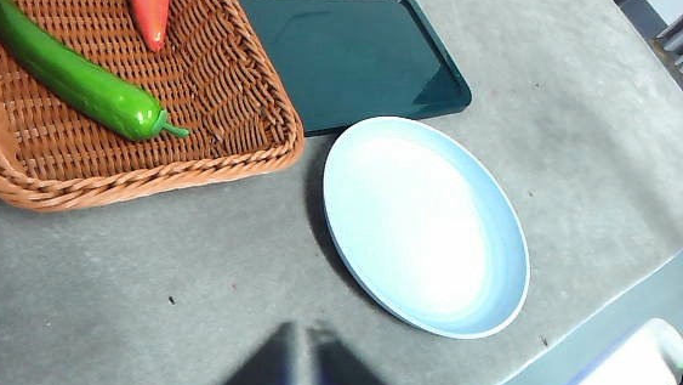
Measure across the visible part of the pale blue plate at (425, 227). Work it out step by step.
Real span ~ 19.5 cm
Opposite edges: (347, 131), (503, 325)
Apparent span = sqrt((503 - 347)**2 + (325 - 131)**2) = 249 px
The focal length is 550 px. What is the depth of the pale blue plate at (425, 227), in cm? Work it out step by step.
Distance from the camera = focal length * real span / apparent span = 550 * 19.5 / 249 = 43.1 cm
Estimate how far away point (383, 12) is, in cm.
58.5
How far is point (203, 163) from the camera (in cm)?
31.3
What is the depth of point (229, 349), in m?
0.342
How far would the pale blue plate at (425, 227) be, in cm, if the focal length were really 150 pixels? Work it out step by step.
Distance from the camera = focal length * real span / apparent span = 150 * 19.5 / 249 = 11.7 cm
